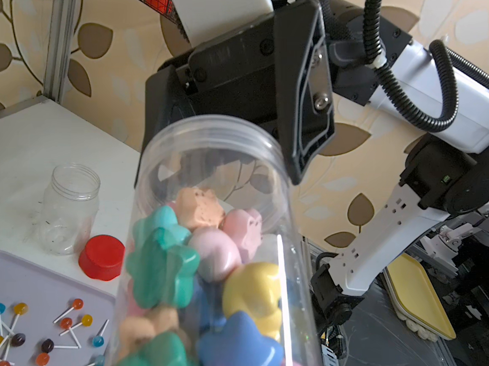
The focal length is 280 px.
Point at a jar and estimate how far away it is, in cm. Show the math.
Pixel: (71, 193)
Edge pixels: (60, 254), (78, 164)
Apparent size = √((78 − 60)² + (254 − 164)²) = 92 px
Real size ≈ 13.7 cm
Depth = focal length × real size / apparent size = 280 × 13.7 / 92 = 41.7 cm
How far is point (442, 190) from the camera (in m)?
0.362
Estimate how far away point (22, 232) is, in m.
0.447
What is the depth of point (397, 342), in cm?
72.9
